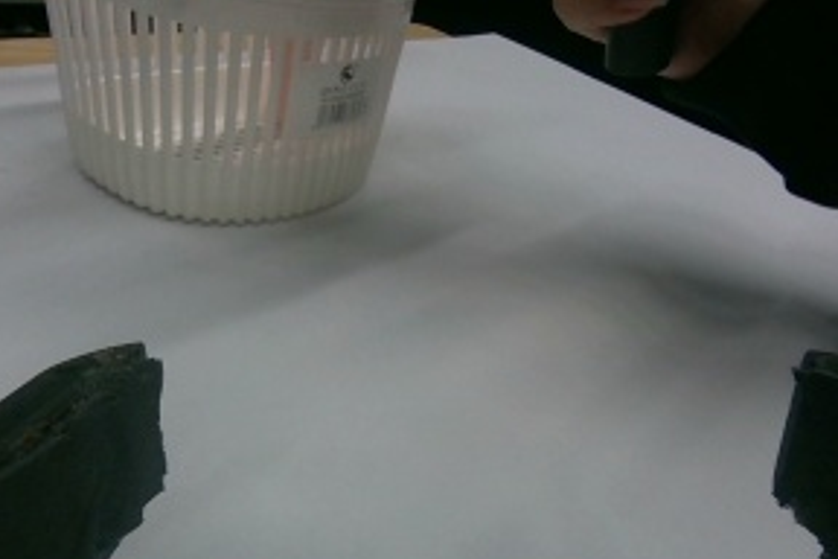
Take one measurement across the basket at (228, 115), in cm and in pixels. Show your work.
Real span ≈ 13.7 cm
Edges: (65, 110), (385, 110)
Span in the image = 385 − 65 = 320 px
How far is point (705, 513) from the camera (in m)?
0.21
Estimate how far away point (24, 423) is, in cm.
6.3
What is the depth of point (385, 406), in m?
0.22
